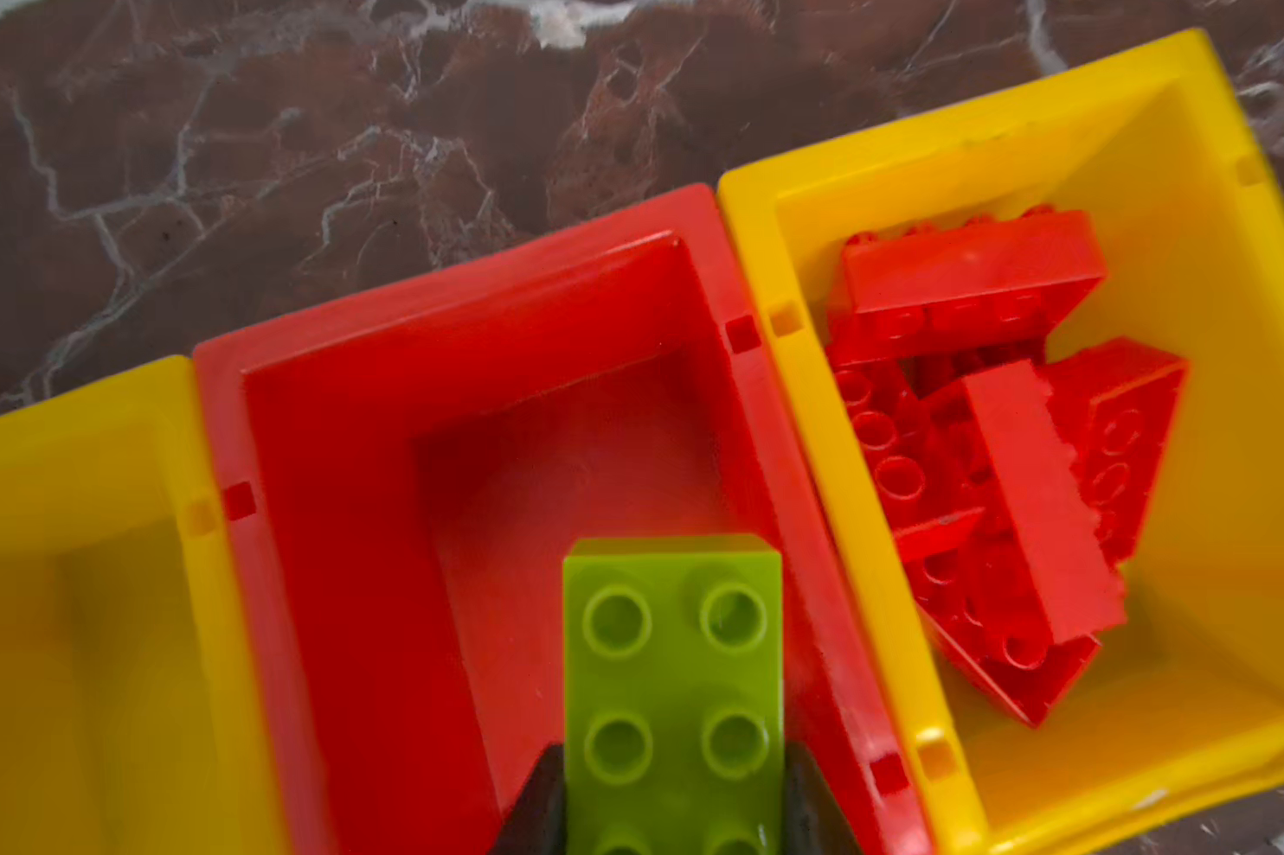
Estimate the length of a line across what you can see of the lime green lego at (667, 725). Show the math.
True size ≈ 3.0 cm
Opposite edges: (566, 726), (782, 724)
Size in pixels = √((782 - 566)² + (726 - 724)²) = 216 px
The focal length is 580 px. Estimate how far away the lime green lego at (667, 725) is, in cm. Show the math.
Depth = focal length · true size / size in pixels = 580 · 3.0 / 216 = 8.1 cm
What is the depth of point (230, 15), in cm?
22.4
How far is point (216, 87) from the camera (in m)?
0.221
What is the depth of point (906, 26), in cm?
22.3
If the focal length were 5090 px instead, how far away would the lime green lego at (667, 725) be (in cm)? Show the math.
Depth = focal length · true size / size in pixels = 5090 · 3.0 / 216 = 70.7 cm
